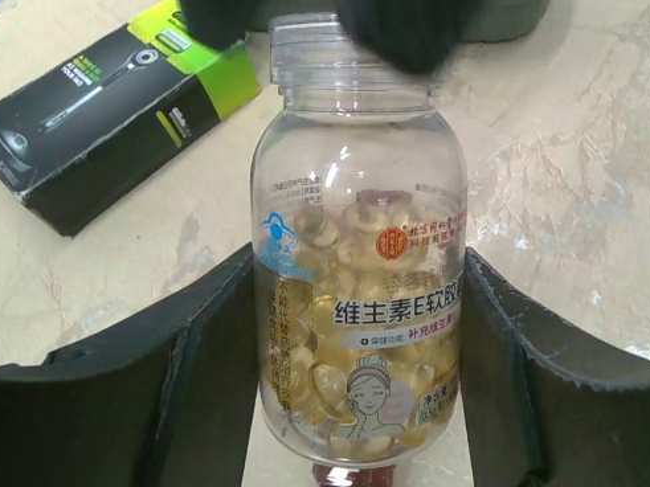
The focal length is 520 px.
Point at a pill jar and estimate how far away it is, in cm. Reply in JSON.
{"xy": [360, 179], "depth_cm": 10.1}
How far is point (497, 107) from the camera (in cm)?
40.2
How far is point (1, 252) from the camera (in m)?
0.36
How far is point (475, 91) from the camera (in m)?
0.41
